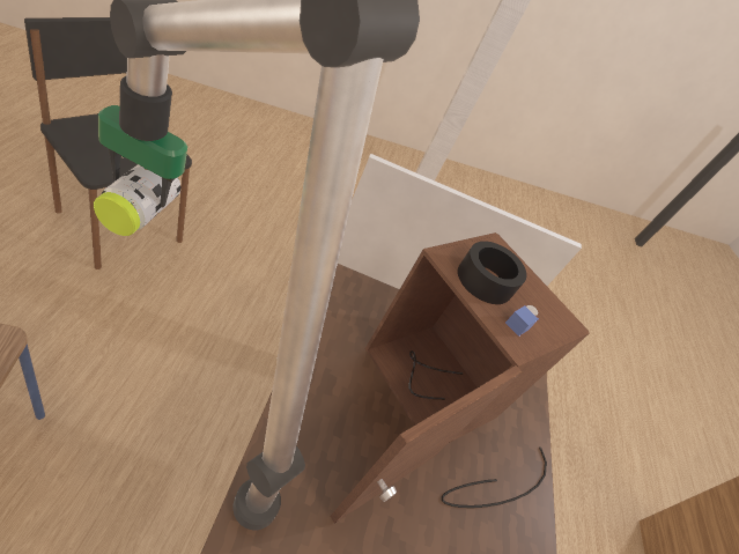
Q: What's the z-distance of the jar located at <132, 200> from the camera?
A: Roughly 65.2 centimetres from the viewpoint.
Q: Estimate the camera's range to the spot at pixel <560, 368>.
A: The spot at pixel <560, 368> sits about 259.9 centimetres away.
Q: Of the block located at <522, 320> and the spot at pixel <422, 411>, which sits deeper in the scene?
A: The farther one is the spot at pixel <422, 411>.
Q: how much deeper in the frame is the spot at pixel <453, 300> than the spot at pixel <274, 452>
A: Around 51.0 centimetres, I think.
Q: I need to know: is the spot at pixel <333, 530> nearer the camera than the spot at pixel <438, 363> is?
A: Yes
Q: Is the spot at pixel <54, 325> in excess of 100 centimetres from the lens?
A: Yes
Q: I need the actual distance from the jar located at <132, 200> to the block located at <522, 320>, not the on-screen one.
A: It's about 61.6 centimetres.
